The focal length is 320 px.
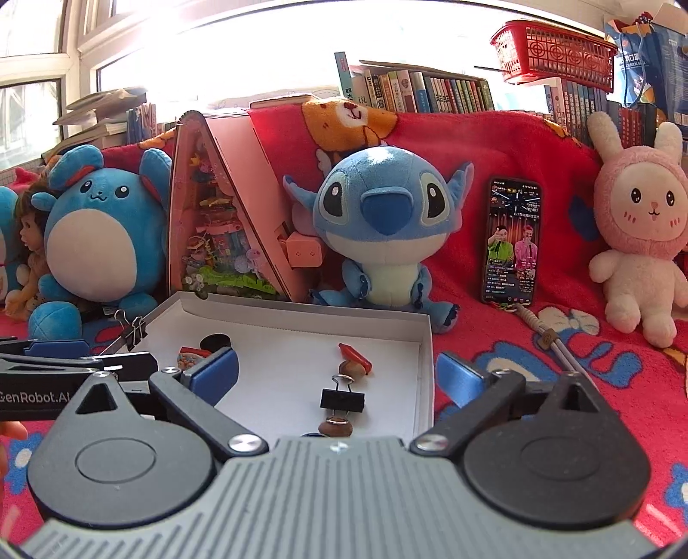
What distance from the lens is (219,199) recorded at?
326 mm

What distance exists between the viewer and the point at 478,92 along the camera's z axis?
14.98 inches

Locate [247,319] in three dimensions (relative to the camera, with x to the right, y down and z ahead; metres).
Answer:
(-0.103, 0.051, 0.347)

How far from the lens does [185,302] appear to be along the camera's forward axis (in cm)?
36.4

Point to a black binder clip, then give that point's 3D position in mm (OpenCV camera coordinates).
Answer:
(342,401), at (2, 96, 229)

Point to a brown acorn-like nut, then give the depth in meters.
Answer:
[351,369], 0.264 meters

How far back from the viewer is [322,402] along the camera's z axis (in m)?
0.23

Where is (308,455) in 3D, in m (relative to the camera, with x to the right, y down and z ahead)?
(-0.006, 0.034, 0.053)

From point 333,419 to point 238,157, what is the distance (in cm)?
26.7

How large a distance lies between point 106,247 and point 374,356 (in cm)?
32.6

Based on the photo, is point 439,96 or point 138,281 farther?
point 439,96

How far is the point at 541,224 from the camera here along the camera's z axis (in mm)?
352

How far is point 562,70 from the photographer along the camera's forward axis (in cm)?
31.4

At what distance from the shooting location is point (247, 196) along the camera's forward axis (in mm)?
311

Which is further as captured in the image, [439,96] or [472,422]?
[439,96]

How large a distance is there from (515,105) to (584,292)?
287mm

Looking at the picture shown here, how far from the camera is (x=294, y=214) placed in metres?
0.38

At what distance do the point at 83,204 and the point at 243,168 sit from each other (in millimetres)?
215

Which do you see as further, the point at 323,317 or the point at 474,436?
the point at 323,317
